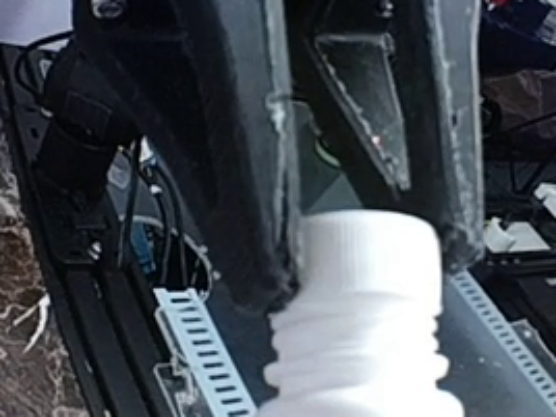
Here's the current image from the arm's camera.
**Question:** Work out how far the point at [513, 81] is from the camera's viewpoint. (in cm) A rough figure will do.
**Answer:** 369cm or so.

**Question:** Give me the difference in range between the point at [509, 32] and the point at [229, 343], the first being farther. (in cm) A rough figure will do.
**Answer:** Around 301cm, I think.

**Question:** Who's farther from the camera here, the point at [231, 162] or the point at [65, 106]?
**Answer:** Probably the point at [65, 106].

